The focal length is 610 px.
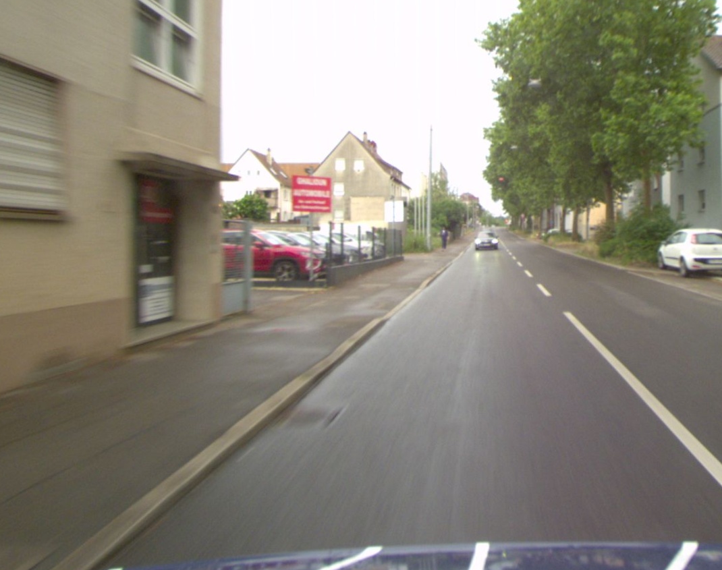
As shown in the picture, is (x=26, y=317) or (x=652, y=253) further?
(x=652, y=253)

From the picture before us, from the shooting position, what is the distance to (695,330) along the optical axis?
894 cm

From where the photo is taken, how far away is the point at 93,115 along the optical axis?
7.44m

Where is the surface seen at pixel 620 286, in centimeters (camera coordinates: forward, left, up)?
(1595, -724, -7)

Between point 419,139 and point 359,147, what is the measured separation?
22.0 m

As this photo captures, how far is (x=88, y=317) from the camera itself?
7.54m

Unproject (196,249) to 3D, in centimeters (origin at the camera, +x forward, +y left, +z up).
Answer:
(1018, 238, 58)

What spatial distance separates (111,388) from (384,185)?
6281 centimetres

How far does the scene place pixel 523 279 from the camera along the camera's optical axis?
19452 mm

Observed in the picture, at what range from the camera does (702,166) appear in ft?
98.0

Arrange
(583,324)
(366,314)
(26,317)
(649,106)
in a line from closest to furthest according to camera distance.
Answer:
(26,317)
(583,324)
(366,314)
(649,106)

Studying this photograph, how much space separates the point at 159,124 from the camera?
348 inches

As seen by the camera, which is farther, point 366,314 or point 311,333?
point 366,314

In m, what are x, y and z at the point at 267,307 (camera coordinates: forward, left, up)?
(14.28, 1.85, -0.46)

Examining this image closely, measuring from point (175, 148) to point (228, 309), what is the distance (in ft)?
10.2

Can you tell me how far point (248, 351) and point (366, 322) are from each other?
3199 mm

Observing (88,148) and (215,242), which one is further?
(215,242)

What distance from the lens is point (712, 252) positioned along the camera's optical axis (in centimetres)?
1676

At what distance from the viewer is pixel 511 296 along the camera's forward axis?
14.9 metres

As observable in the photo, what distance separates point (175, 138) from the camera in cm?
922

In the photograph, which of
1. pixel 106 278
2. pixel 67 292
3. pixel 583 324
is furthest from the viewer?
pixel 583 324

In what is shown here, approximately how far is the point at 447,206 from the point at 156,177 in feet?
206

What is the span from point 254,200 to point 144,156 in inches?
2453
